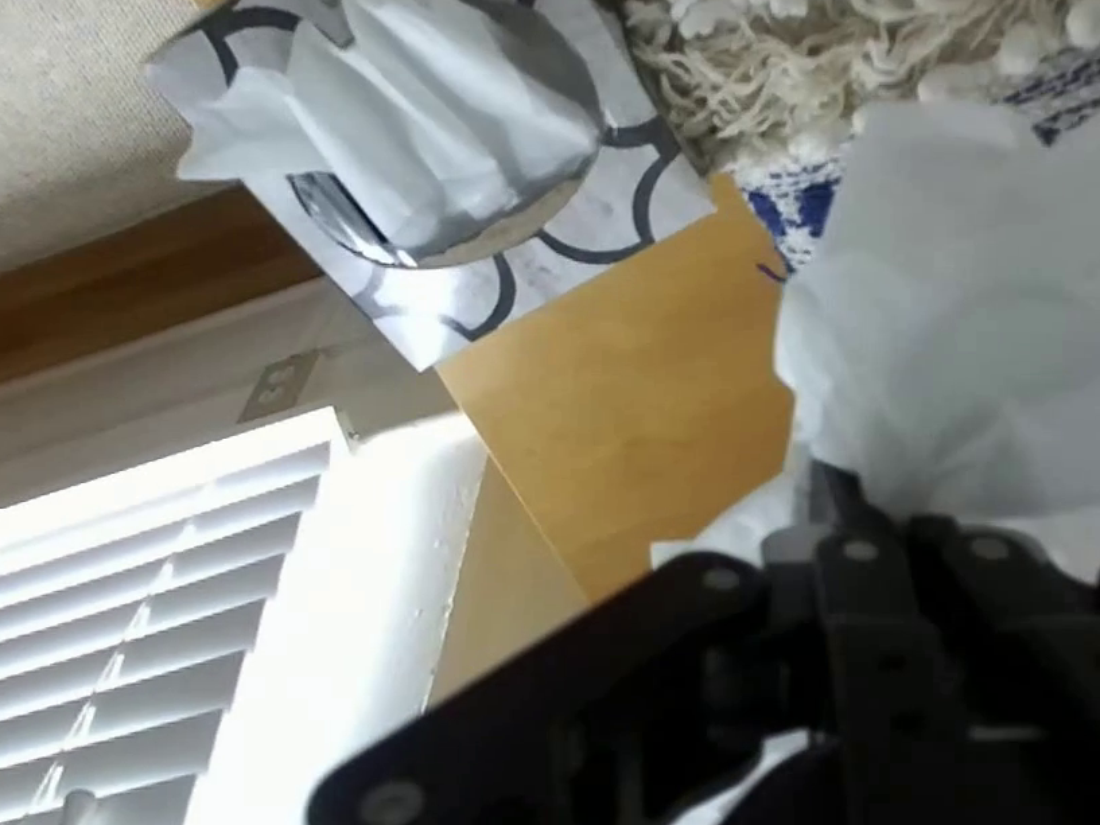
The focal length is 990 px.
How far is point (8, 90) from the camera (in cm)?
113.6
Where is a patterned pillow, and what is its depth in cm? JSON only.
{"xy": [877, 4], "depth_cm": 25.8}
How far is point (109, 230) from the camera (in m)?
1.256
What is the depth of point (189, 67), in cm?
25.4
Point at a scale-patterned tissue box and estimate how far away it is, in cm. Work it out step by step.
Pixel: (607, 198)
Edge pixels: (268, 210), (615, 19)
Span in the image = sqrt((615 - 268)**2 + (210 - 19)**2) = 396 px
Real span ~ 11.1 cm
Depth = focal length * real span / span in the image = 990 * 11.1 / 396 = 27.8 cm
